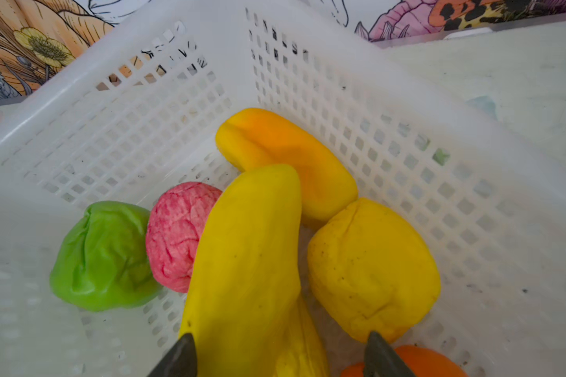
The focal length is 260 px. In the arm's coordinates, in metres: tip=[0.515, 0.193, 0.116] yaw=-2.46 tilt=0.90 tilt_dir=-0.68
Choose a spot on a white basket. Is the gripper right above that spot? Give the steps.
White basket: at (278, 7)
Where the gripper would land: (304, 337)
Offset right in the picture ≈ 0.001 m
Offset up in the picture ≈ 0.170 m
Picture right, in the arm's axes = (cos(yaw), sin(yaw)) = (cos(-2.46), sin(-2.46)) = (-0.777, -0.630)
Picture up, in the arm's axes = (-sin(yaw), cos(yaw)) = (0.630, -0.777)
Move = offset right × picture right + offset up × picture up = 0.001 × (-0.777, -0.630) + 0.170 × (0.630, -0.777) = (0.106, -0.133) m
Target = tip + move = (0.515, 0.193) + (0.106, -0.133) = (0.621, 0.060) m
Distance to move = √(0.106² + (-0.133)²) = 0.170 m
Lined up (within 0.02 m)? 0.170 ≥ 0.02, so no
